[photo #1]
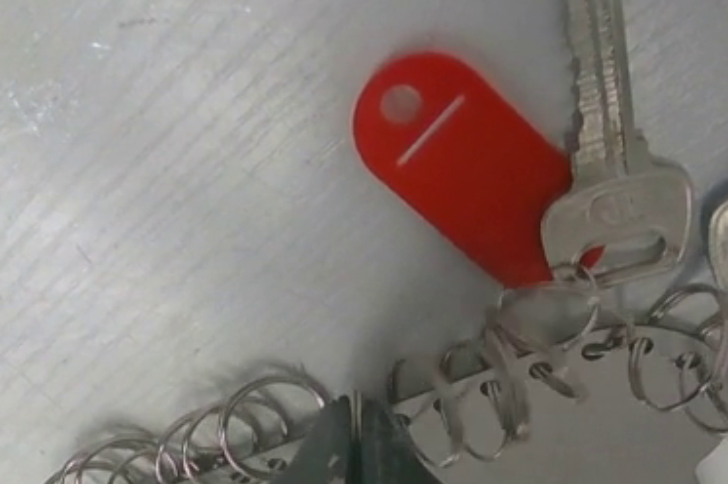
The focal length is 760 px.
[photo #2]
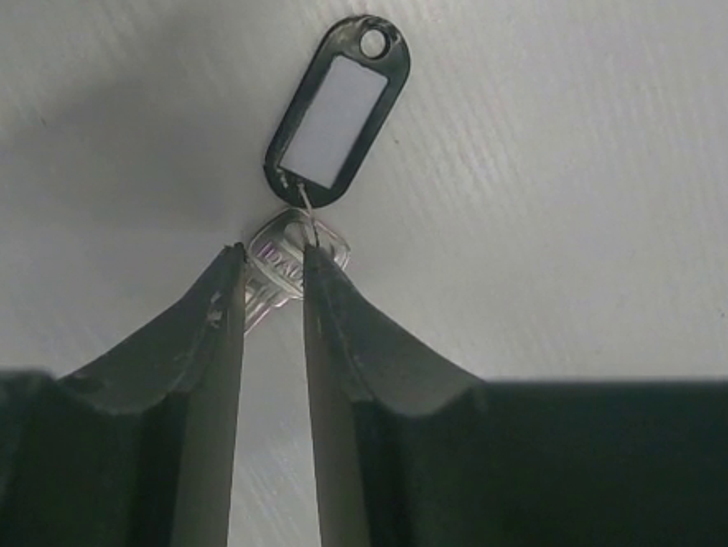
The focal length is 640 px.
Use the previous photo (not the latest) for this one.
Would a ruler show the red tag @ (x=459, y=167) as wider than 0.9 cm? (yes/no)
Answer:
yes
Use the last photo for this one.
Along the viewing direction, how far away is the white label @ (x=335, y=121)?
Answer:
around 15.3 cm
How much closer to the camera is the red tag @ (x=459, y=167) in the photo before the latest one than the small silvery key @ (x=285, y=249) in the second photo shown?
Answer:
4.1 cm
